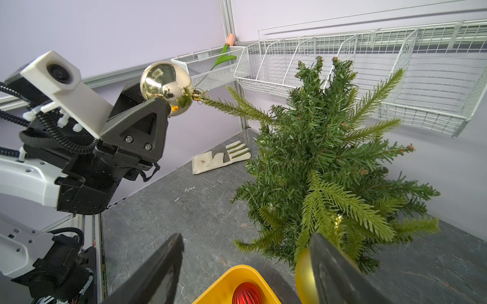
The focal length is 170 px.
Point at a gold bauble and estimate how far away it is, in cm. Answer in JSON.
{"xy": [305, 277], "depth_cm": 14.8}
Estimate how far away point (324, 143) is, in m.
0.217
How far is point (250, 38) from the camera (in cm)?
69.2
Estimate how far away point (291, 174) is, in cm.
22.9
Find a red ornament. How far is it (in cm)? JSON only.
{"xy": [246, 293], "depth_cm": 32.2}
